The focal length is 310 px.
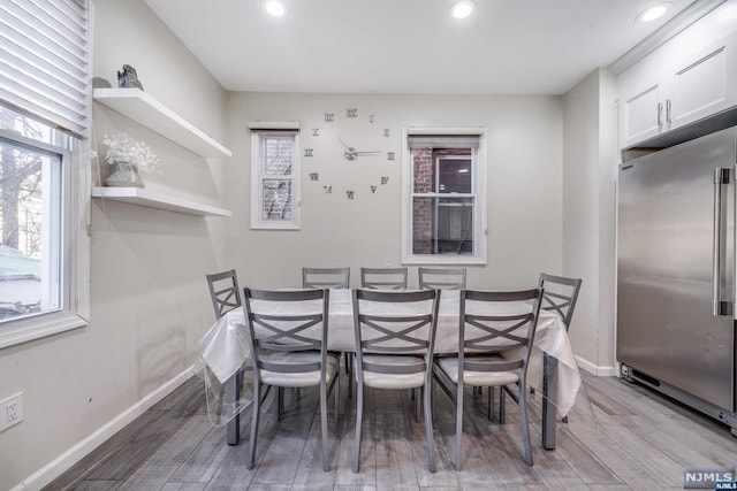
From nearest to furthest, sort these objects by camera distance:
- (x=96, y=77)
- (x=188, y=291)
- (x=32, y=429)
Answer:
1. (x=32, y=429)
2. (x=96, y=77)
3. (x=188, y=291)

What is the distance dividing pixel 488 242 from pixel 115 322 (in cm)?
325

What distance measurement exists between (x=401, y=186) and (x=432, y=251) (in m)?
0.79

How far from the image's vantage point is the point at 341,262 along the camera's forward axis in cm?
332

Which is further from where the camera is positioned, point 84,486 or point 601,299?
point 601,299

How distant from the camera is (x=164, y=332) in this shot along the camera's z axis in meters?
2.33

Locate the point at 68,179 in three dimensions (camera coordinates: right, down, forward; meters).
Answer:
(-1.58, -0.35, 1.62)

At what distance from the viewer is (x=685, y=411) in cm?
217

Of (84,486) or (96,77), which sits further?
(96,77)

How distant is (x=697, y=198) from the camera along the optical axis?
2.03m

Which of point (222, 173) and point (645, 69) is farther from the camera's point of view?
point (222, 173)

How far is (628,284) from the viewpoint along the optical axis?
2.56 m

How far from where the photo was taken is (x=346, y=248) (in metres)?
3.32

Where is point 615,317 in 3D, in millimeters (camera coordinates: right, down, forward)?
(2196, 645, 2725)

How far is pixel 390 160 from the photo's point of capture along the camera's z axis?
10.8 feet

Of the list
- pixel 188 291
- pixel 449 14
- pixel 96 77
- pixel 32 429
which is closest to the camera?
pixel 32 429

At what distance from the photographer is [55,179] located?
62.7 inches

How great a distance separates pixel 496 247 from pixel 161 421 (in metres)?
3.26

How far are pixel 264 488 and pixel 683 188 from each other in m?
3.17

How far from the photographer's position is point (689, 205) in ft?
6.83

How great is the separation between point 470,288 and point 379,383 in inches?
80.2

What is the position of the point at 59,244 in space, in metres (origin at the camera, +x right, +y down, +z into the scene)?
(-1.60, -0.01, 1.59)

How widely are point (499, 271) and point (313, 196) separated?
7.14 feet
